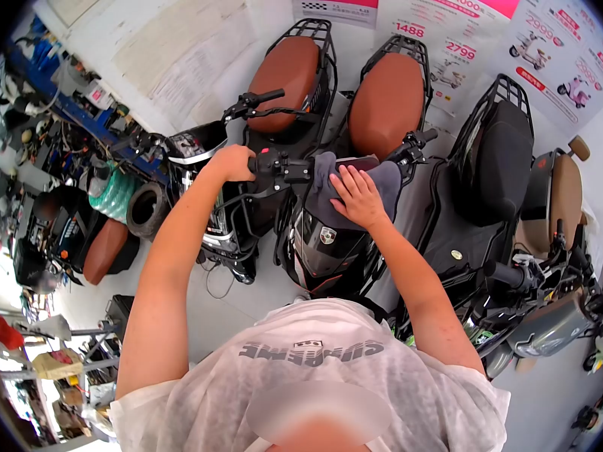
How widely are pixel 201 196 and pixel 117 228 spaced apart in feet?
5.562

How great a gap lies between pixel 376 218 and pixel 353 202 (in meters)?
0.072

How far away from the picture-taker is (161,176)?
4.191 ft

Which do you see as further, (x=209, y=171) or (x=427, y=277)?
(x=209, y=171)

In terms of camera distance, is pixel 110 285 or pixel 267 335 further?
pixel 110 285

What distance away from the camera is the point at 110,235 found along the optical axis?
1.429 meters

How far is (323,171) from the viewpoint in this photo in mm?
508

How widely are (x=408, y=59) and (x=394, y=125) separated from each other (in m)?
0.523

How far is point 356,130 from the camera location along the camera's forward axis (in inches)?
39.44

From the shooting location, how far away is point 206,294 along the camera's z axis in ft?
5.378

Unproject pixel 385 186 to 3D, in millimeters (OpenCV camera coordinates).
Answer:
(205, -98, 535)

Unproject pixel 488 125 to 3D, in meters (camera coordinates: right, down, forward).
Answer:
(0.937, -0.515, 0.805)

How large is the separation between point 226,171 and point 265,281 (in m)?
1.240

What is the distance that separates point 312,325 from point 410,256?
23.8 cm

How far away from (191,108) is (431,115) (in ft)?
5.957

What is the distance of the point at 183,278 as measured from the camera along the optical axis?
12.63 inches

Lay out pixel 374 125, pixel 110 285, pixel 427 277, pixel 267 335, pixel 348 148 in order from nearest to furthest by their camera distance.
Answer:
1. pixel 267 335
2. pixel 427 277
3. pixel 374 125
4. pixel 348 148
5. pixel 110 285

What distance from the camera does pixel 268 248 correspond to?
154.7 cm

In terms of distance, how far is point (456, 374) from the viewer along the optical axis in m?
0.191

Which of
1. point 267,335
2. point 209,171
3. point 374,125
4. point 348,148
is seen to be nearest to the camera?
point 267,335

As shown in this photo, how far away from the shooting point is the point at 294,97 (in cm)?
110.1

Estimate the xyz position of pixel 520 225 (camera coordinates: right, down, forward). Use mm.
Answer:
(1472, -7, 1040)

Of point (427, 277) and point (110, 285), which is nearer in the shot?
point (427, 277)
